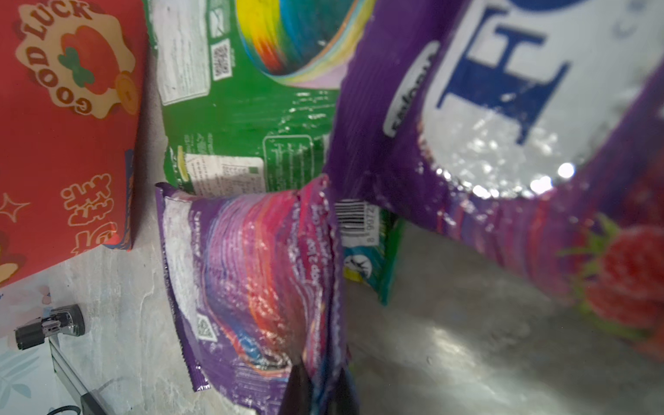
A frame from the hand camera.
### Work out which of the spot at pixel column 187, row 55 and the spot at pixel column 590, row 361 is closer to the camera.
The spot at pixel column 590, row 361

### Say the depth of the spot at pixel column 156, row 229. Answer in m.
Approx. 0.225 m

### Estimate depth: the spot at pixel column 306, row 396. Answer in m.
Approx. 0.071 m

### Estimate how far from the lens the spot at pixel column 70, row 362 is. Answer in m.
Approx. 0.467 m

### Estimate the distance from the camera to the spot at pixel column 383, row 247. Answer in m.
Approx. 0.099 m

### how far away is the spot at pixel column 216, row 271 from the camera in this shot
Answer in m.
Approx. 0.112 m

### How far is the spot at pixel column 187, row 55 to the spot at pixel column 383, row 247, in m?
Approx. 0.109 m

